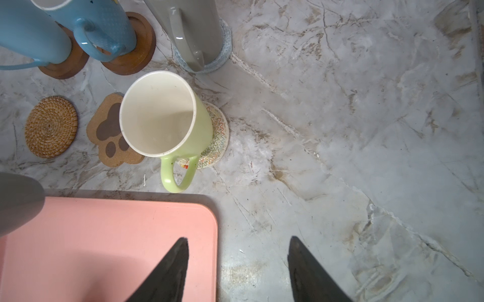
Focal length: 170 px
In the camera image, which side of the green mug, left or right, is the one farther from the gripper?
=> left
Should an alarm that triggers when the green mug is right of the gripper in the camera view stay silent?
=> yes
